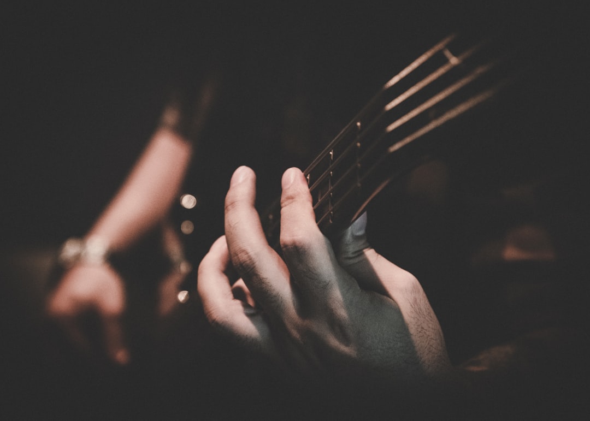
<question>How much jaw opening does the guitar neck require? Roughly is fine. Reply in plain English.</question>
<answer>Somewhere near 5 cm.</answer>
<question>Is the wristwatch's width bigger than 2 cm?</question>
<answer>yes</answer>
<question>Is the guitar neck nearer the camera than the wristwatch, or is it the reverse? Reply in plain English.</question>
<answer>The guitar neck sits closer.</answer>
